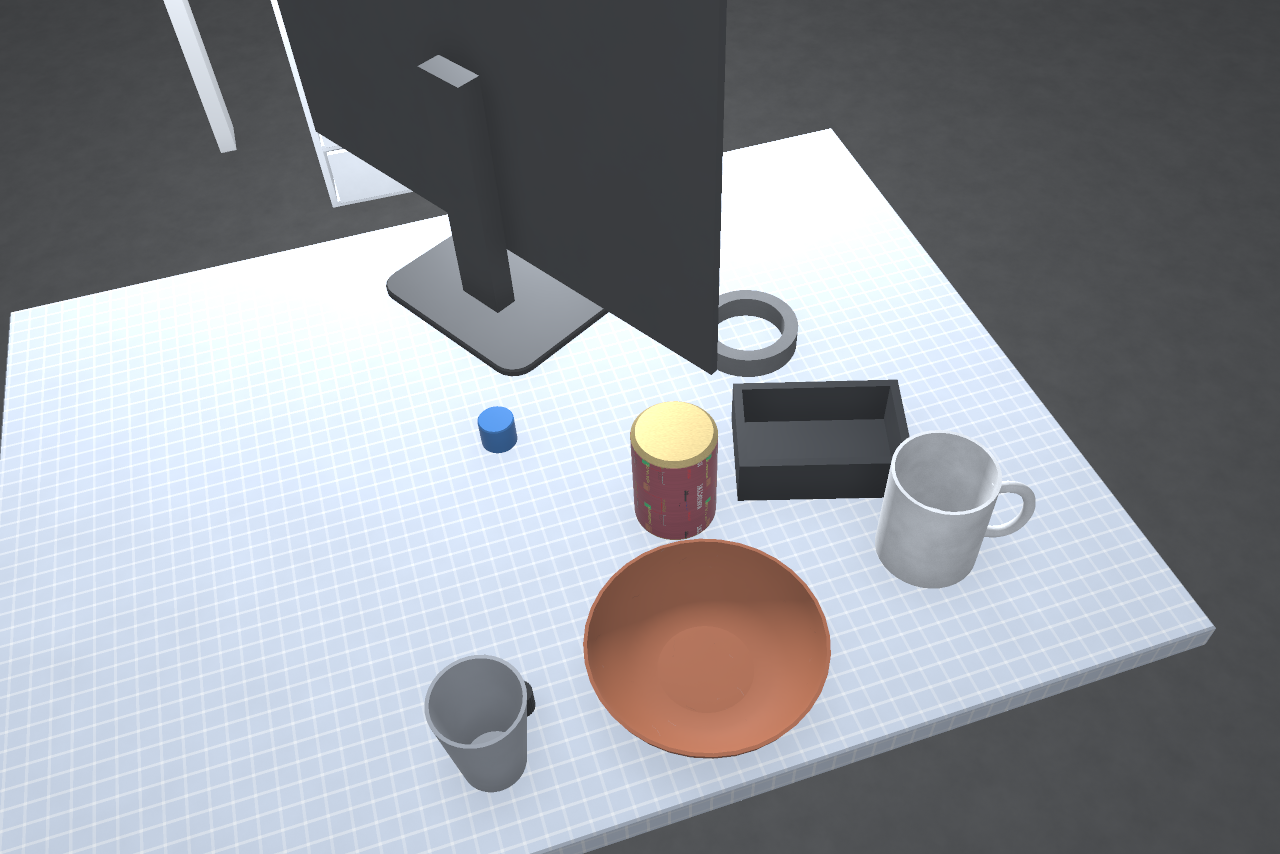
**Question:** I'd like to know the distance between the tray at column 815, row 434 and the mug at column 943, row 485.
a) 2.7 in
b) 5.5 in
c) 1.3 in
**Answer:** b)

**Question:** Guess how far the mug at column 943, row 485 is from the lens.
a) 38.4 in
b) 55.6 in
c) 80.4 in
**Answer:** a)

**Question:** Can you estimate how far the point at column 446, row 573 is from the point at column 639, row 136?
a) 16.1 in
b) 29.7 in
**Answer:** a)

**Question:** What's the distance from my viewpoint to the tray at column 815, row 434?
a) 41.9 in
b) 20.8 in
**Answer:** a)

